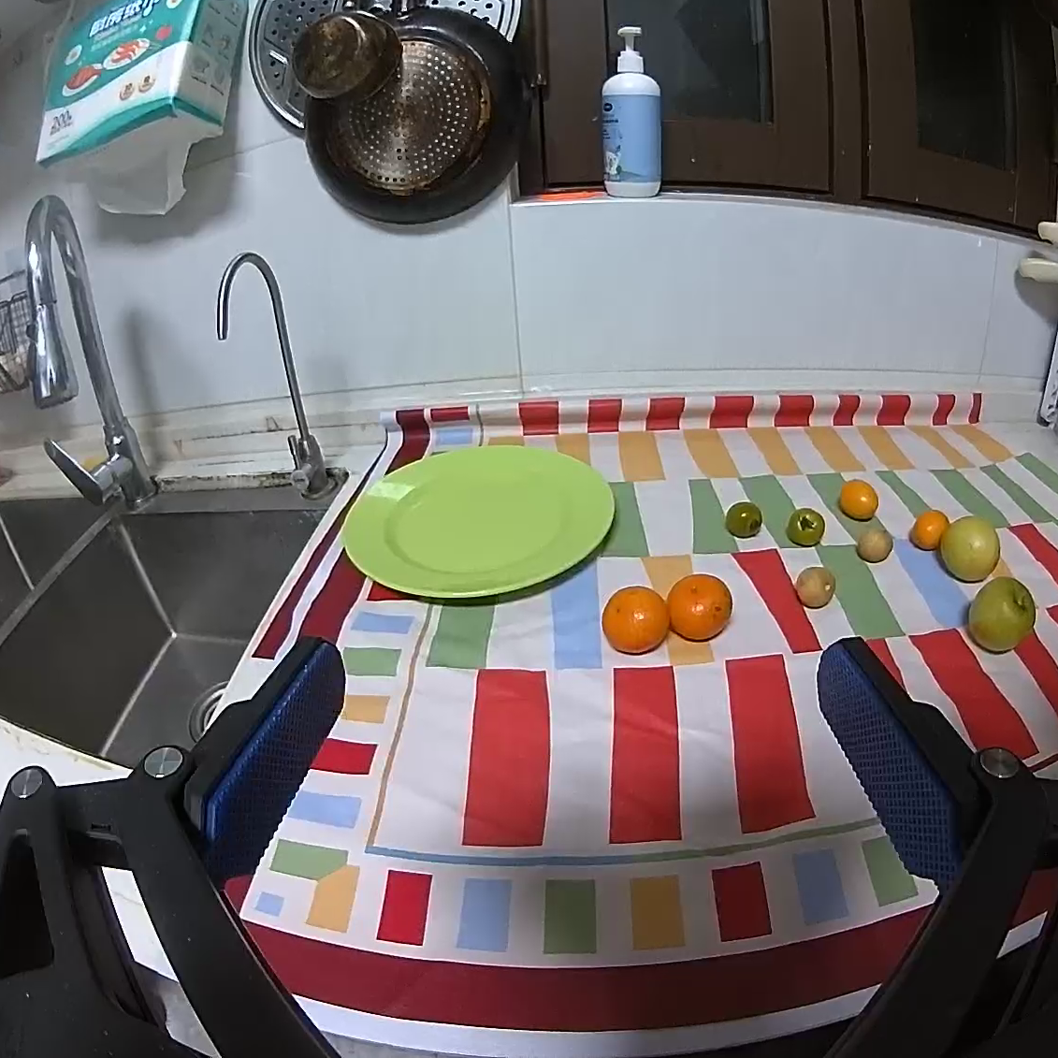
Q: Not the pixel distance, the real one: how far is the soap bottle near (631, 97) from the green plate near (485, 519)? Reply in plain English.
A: Straight-line distance, the soap bottle near (631, 97) to the green plate near (485, 519): 16.9 inches.
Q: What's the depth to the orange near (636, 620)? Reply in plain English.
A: In camera coordinates, the orange near (636, 620) has a depth of 12.9 inches.
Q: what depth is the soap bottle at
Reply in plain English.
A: The estimated depth of the soap bottle from the camera is 18.8 inches.
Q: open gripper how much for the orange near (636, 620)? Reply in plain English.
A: The orange near (636, 620) is roughly 1.6 inches across.
